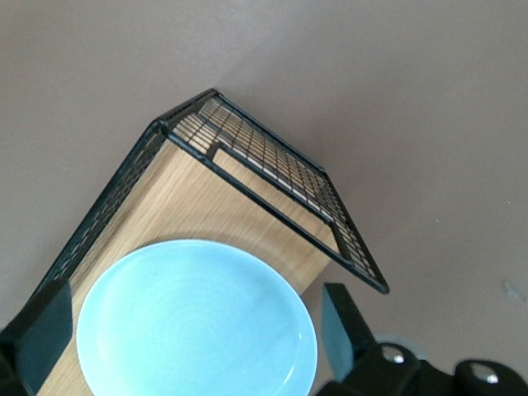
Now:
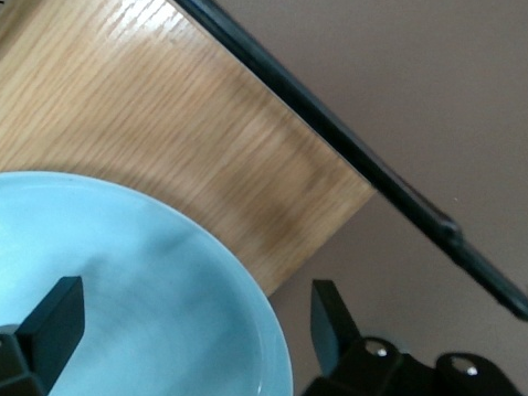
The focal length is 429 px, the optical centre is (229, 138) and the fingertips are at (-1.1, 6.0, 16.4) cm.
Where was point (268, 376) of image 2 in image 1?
[304, 339]
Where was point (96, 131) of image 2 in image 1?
[203, 215]
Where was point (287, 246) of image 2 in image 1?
[307, 267]
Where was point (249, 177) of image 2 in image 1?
[283, 232]
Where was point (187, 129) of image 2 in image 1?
[249, 211]
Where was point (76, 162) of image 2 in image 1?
[194, 231]
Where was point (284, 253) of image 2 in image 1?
[306, 270]
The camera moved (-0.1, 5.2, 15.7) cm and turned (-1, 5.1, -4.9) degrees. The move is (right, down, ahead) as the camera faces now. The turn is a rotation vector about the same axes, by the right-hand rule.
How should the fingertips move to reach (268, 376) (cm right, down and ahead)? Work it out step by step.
In image 1: (304, 339)
Lens distortion: small
Without the rotation = (304, 339) rotated by (1, -5.1, 4.9) degrees = (248, 332)
Shift in y = 332 - 376 = -44 px
Pixels from centre = 332 - 138 = 194 px
Depth = (focal length · move down - pixels from centre · move ahead) / shift = (429 · 5.2 - 194 · 15.7) / (-44) = (2230.8 - 3045.8) / (-44) = -815 / (-44) = 18.5 cm
Right of the camera ≈ 1.7 cm
Down from the camera ≈ 10.4 cm
From the fingertips = (right, down, depth) - fingertips = (1.7, 10.4, 18.5) - (-1.1, 6.0, 16.4) = (2.8, 4.4, 2.1) cm
Between the fingers? no
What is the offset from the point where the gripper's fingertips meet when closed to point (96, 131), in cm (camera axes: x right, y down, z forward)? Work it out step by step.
In image 1: (203, 215)
Lens distortion: small
Without the rotation = (203, 215) rotated by (1, -5.1, 4.9) degrees = (158, 204)
Shift in y = 204 - 131 = 73 px
Pixels from centre = 204 - 138 = 66 px
Depth = (focal length · move down - pixels from centre · move ahead) / shift = (429 · 5.2 - 66 · 15.7) / 73 = (2230.8 - 1036.2) / 73 = 1194.6 / 73 = 16.4 cm
Right of the camera = (x - centre x) · depth / focal length = (96 - 229) · 16.4 / 429 = -5.1 cm
Down from the camera = (y - centre y) · depth / focal length = (131 - 138) · 16.4 / 429 = -0.3 cm
From the fingertips = (right, down, depth) - fingertips = (-5.1, -0.3, 16.4) - (-1.1, 6.0, 16.4) = (-4.0, -6.3, 0.0) cm
Between the fingers? no
